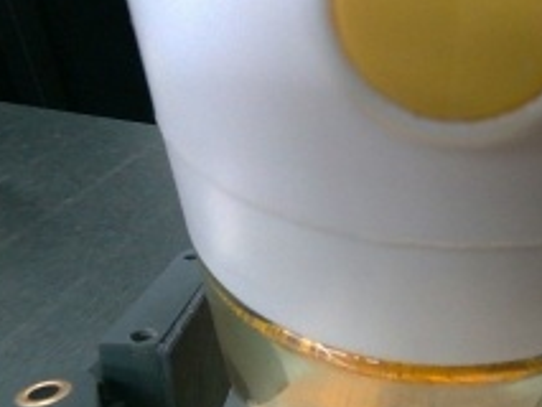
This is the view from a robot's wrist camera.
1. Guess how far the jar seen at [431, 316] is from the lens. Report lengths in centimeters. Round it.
5 centimeters
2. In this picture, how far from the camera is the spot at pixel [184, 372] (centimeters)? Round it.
8 centimeters
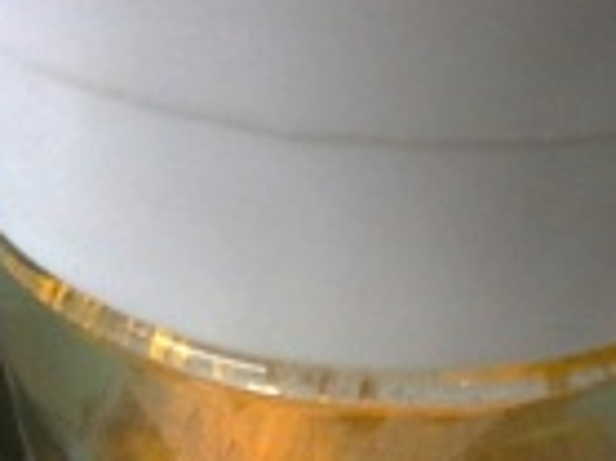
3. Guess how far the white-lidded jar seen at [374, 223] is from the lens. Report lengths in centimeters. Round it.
5 centimeters
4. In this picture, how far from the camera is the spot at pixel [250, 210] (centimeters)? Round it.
5 centimeters
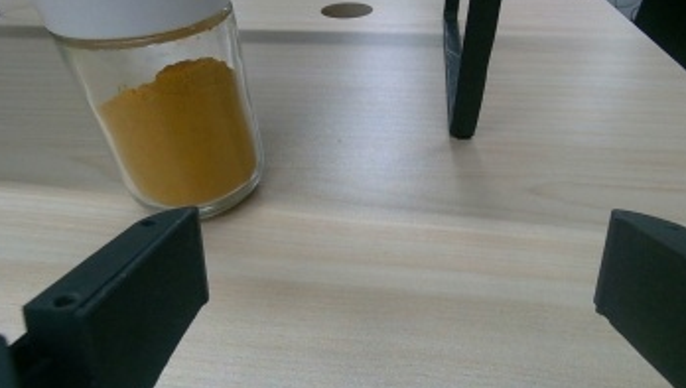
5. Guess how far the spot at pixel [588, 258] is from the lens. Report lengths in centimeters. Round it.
16 centimeters
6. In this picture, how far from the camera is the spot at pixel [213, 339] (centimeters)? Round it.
14 centimeters
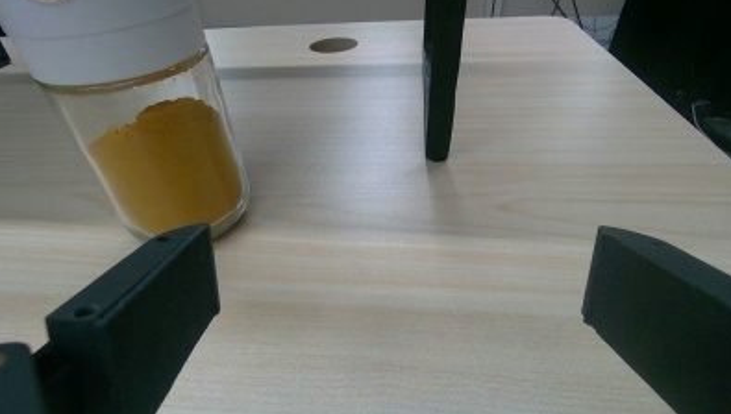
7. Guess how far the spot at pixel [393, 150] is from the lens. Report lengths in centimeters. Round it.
24 centimeters
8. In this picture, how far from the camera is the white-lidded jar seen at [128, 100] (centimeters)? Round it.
14 centimeters
